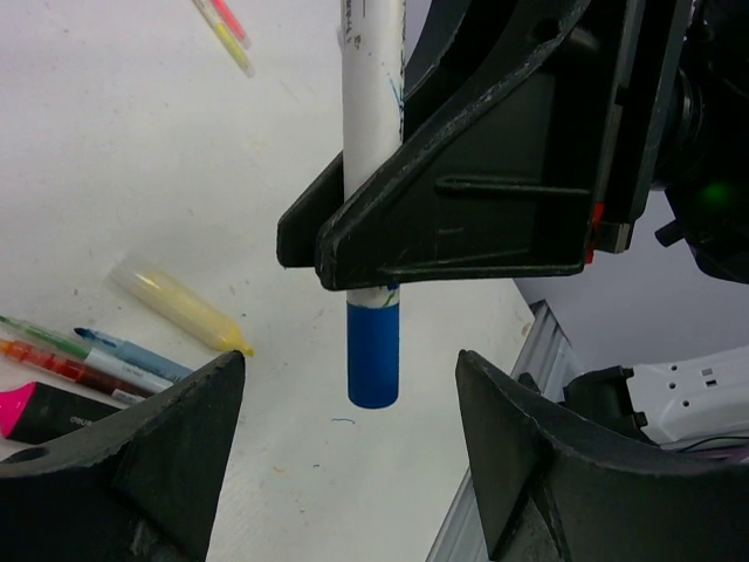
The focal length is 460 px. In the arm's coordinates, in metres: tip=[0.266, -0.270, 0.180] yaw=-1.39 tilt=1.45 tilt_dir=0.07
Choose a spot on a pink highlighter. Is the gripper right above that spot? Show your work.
Pink highlighter: pixel (40, 412)
Spot straight below the gripper: (152, 449)
Error right in the image ≈ -0.060 m
Error up in the image ≈ 0.004 m
Image right, in the arm's axes = (cos(yaw), sin(yaw)) = (cos(-1.39), sin(-1.39)) = (0.180, -0.984)
Image up, in the arm's axes = (-sin(yaw), cos(yaw)) = (0.984, 0.180)
Move = error right × image right + error up × image up = -0.060 × (0.180, -0.984) + 0.004 × (0.984, 0.180) = (-0.007, 0.060) m
New position = tip + move = (0.266, -0.270) + (-0.007, 0.060) = (0.259, -0.210) m
Distance to move = √((-0.007)² + 0.060²) = 0.060 m
Lined up (within 0.02 m)? 0.060 ≥ 0.02, so no
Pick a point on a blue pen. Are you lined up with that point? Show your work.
Blue pen: pixel (118, 348)
Spot straight below the gripper: (152, 449)
Error right in the image ≈ -0.035 m
Error up in the image ≈ 0.048 m
Image right, in the arm's axes = (cos(yaw), sin(yaw)) = (cos(-1.39), sin(-1.39)) = (0.180, -0.984)
Image up, in the arm's axes = (-sin(yaw), cos(yaw)) = (0.984, 0.180)
Move = error right × image right + error up × image up = -0.035 × (0.180, -0.984) + 0.048 × (0.984, 0.180) = (0.041, 0.043) m
New position = tip + move = (0.266, -0.270) + (0.041, 0.043) = (0.307, -0.227) m
Distance to move = √(0.041² + 0.043²) = 0.059 m
Lined up (within 0.02 m)? 0.059 ≥ 0.02, so no
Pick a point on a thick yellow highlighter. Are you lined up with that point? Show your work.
Thick yellow highlighter: pixel (146, 281)
Spot straight below the gripper: (152, 449)
Error right in the image ≈ -0.032 m
Error up in the image ≈ 0.094 m
Image right, in the arm's axes = (cos(yaw), sin(yaw)) = (cos(-1.39), sin(-1.39)) = (0.180, -0.984)
Image up, in the arm's axes = (-sin(yaw), cos(yaw)) = (0.984, 0.180)
Move = error right × image right + error up × image up = -0.032 × (0.180, -0.984) + 0.094 × (0.984, 0.180) = (0.087, 0.048) m
New position = tip + move = (0.266, -0.270) + (0.087, 0.048) = (0.353, -0.222) m
Distance to move = √(0.087² + 0.048²) = 0.099 m
Lined up (within 0.02 m)? 0.099 ≥ 0.02, so no
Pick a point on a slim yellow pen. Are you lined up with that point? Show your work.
Slim yellow pen: pixel (240, 53)
Spot straight below the gripper: (152, 449)
Error right in the image ≈ -0.015 m (measured in the arm's xy plane; from this camera angle, the point appears right of the landing spot)
Error up in the image ≈ 0.366 m
Image right, in the arm's axes = (cos(yaw), sin(yaw)) = (cos(-1.39), sin(-1.39)) = (0.180, -0.984)
Image up, in the arm's axes = (-sin(yaw), cos(yaw)) = (0.984, 0.180)
Move = error right × image right + error up × image up = -0.015 × (0.180, -0.984) + 0.366 × (0.984, 0.180) = (0.357, 0.081) m
New position = tip + move = (0.266, -0.270) + (0.357, 0.081) = (0.623, -0.189) m
Distance to move = √(0.357² + 0.081²) = 0.366 m
Lined up (within 0.02 m)? 0.366 ≥ 0.02, so no
